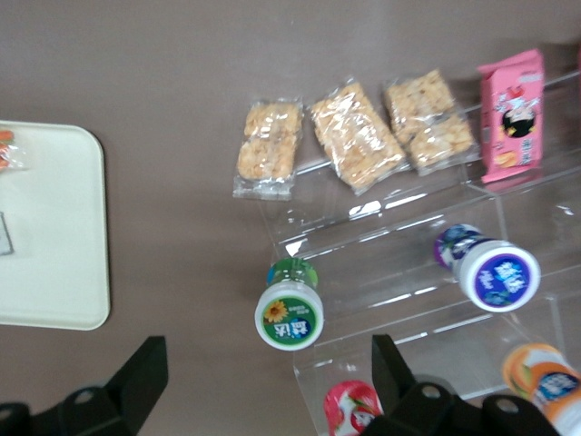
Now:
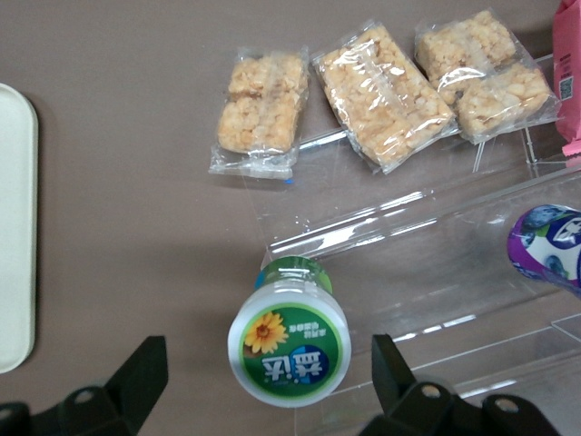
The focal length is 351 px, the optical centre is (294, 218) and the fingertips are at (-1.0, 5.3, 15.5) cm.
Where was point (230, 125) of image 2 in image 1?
[246, 161]
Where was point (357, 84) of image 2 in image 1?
[338, 128]
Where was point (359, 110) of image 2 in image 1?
[340, 148]
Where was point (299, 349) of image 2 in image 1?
[294, 319]
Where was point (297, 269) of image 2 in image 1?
[294, 270]
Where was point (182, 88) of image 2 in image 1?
[209, 126]
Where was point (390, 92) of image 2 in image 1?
[362, 135]
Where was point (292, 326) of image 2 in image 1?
[290, 308]
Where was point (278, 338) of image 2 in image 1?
[283, 314]
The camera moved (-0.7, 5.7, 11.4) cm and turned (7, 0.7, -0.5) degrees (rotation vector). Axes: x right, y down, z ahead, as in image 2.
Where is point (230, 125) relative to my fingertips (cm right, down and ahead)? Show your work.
Match in image 1: (246, 161)
Lens distortion: small
Without the rotation = (246, 161) rotated by (-7, -0.7, 0.5) degrees = (243, 204)
Disparity in y = 204 - 125 = 79 px
Pixels from centre = 204 - 218 = -14 px
Depth = (focal length × move down - pixels from centre × move ahead) / disparity = (351 × 5.7 - (-14) × 11.4) / 79 = (2000.7 - (-159.6)) / 79 = 2160.3 / 79 = 27.3 cm
Right of the camera = (x - centre x) × depth / focal length = (230 - 294) × 27.3 / 351 = -5.0 cm
Down from the camera = (y - centre y) × depth / focal length = (125 - 218) × 27.3 / 351 = -7.2 cm
Offset = (right, down, depth) - fingertips = (-5.0, -7.2, 27.3) - (-1.0, 5.3, 15.5) = (-4.0, -12.5, 11.8) cm
Is that point where the fingertips would close? no
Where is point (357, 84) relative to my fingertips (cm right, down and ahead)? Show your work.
Match in image 1: (338, 128)
Lens distortion: small
Without the rotation = (338, 128) rotated by (-7, -0.7, 0.5) degrees = (333, 173)
Disparity in y = 173 - 84 = 89 px
Pixels from centre = 173 - 218 = -45 px
Depth = (focal length × move down - pixels from centre × move ahead) / disparity = (351 × 5.7 - (-45) × 11.4) / 89 = (2000.7 - (-513)) / 89 = 2513.7 / 89 = 28.2 cm
Right of the camera = (x - centre x) × depth / focal length = (357 - 294) × 28.2 / 351 = 5.1 cm
Down from the camera = (y - centre y) × depth / focal length = (84 - 218) × 28.2 / 351 = -10.8 cm
Offset = (right, down, depth) - fingertips = (5.1, -10.8, 28.2) - (-1.0, 5.3, 15.5) = (6.1, -16.1, 12.7) cm
Is that point where the fingertips would close? no
